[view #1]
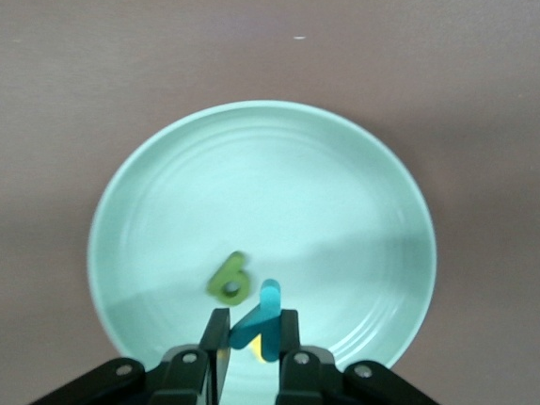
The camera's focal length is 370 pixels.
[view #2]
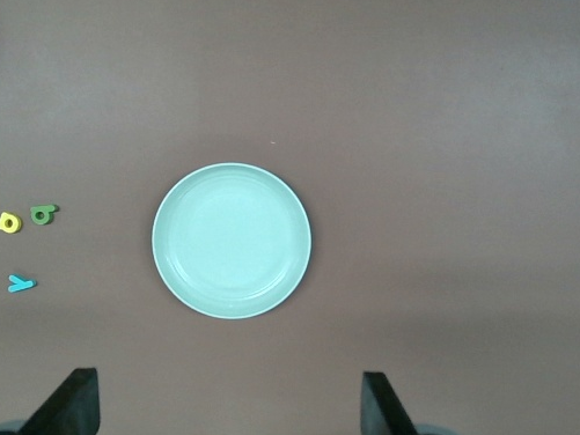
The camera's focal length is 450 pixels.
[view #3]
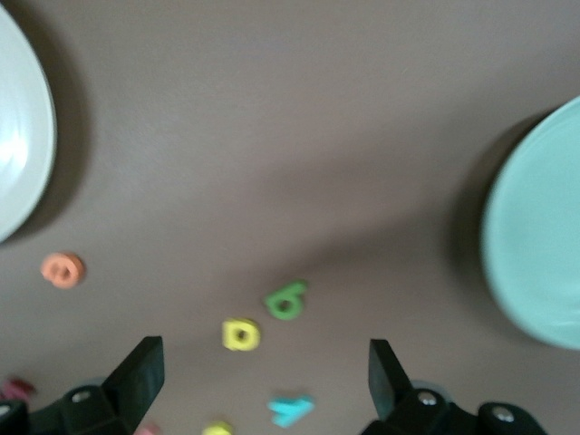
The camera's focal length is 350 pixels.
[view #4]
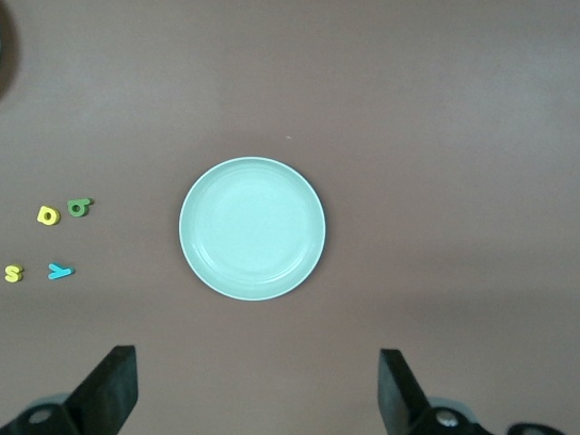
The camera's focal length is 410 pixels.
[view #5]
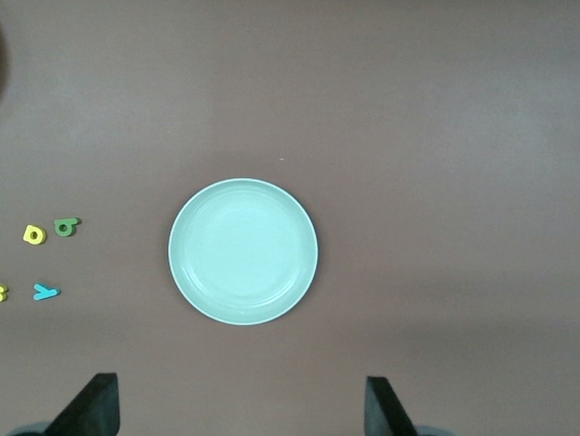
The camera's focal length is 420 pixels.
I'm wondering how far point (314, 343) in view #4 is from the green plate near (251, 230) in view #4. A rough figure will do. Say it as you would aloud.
nineteen centimetres
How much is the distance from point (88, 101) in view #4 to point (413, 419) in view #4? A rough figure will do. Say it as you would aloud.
fifty-nine centimetres
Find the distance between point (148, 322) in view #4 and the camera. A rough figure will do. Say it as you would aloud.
sixty-one centimetres
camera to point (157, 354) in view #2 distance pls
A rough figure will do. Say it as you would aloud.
sixty centimetres
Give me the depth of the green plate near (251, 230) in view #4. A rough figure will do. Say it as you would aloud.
fifty-eight centimetres
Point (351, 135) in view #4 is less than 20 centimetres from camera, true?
no
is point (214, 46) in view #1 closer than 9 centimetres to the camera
no
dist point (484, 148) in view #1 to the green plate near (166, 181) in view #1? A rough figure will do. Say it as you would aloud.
nineteen centimetres
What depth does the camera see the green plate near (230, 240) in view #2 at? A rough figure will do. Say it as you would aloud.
fifty-eight centimetres
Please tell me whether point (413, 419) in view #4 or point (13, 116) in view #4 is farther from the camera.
point (13, 116) in view #4
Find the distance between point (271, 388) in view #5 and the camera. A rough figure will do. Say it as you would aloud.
sixty centimetres
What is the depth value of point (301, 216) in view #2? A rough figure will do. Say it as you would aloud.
fifty-six centimetres
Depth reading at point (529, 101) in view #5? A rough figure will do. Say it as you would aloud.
fifty-seven centimetres
